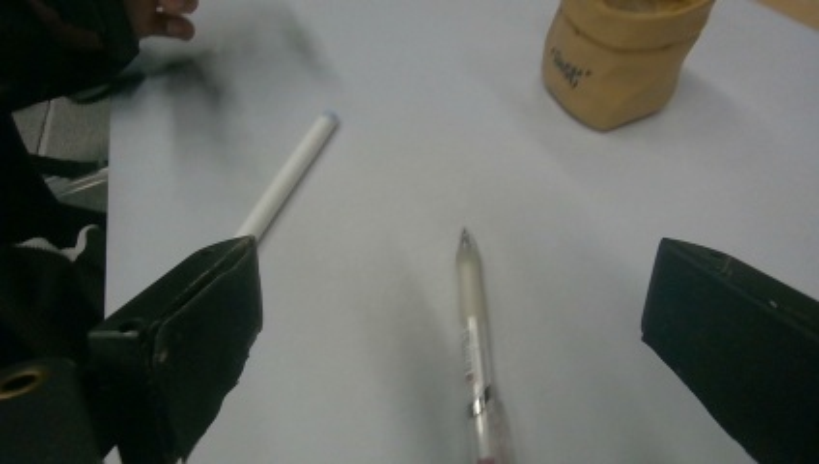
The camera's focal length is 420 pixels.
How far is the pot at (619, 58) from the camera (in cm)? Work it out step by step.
Actual span ≈ 7.8 cm
Edge pixels: (543, 65), (680, 65)
Span in pixels = 680 − 543 = 137 px
Distance = focal length × actual span ÷ span in pixels = 420 × 7.8 ÷ 137 = 23.9 cm
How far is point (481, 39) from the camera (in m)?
0.338
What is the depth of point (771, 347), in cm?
6.3
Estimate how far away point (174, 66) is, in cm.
36.7
